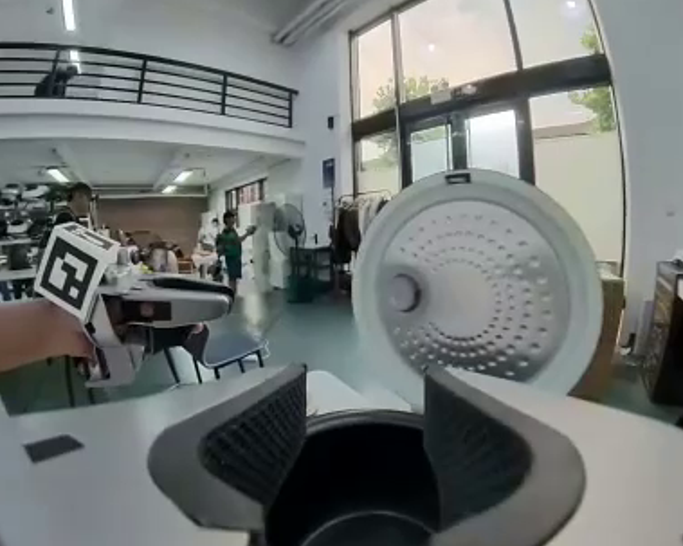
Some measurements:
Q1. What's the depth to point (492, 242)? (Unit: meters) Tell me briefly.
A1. Measured from the camera, point (492, 242) is 0.236m away.

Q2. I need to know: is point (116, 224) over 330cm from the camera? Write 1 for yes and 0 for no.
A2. 1

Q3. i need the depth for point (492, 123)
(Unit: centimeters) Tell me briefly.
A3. Point (492, 123) lies at roughly 246.4cm from the camera.

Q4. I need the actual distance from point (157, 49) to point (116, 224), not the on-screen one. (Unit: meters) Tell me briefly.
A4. The distance from point (157, 49) to point (116, 224) is 4.926m.

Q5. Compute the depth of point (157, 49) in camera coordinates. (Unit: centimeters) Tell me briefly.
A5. Point (157, 49) appears at a camera distance of 280.0cm.

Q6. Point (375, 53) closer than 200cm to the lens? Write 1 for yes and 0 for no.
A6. 0

